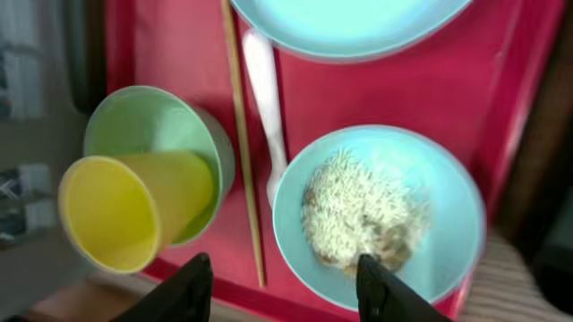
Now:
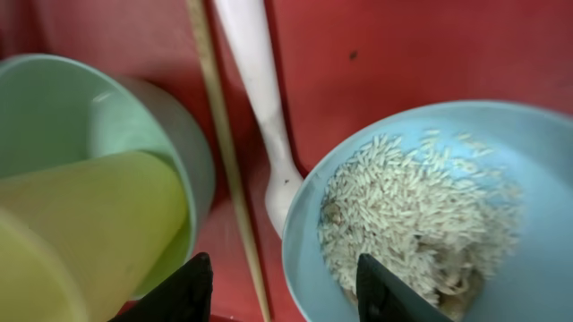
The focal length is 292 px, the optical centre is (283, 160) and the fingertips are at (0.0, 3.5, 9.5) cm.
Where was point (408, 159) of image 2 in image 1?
[361, 164]
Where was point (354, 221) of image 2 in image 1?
[324, 203]
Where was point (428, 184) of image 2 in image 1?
[372, 181]
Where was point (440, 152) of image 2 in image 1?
[381, 161]
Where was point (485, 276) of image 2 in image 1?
[411, 248]
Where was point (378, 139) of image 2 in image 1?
[341, 149]
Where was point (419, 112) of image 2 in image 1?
[367, 131]
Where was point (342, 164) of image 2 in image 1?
[318, 165]
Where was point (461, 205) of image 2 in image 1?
[394, 196]
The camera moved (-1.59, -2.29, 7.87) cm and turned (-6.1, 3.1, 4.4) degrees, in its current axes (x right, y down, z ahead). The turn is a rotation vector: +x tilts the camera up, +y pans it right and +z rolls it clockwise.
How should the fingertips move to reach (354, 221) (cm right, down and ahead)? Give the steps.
In image 1: (324, 203)
Lens distortion: small
Without the rotation = (324, 203) rotated by (6.1, -3.1, -4.4) degrees = (310, 169)
Disparity in y = 169 - 221 = -52 px
Pixels from centre = 169 - 160 = 9 px
Depth = (focal length × move down - pixels from centre × move ahead) / disparity = (292 × (-2.29) - 9 × 7.87) / (-52) = (-668.68 - 70.83) / (-52) = -739.51 / (-52) = 14.2 cm
Right of the camera = (x - centre x) × depth / focal length = (354 - 283) × 14.2 / 292 = 3.5 cm
Down from the camera = (y - centre y) × depth / focal length = (221 - 160) × 14.2 / 292 = 3.0 cm
From the fingertips = (right, down, depth) - fingertips = (3.5, 3.0, 14.2) - (0.0, 3.5, 9.5) = (3.5, -0.5, 4.7) cm
Would the fingertips close on that exact spot? no
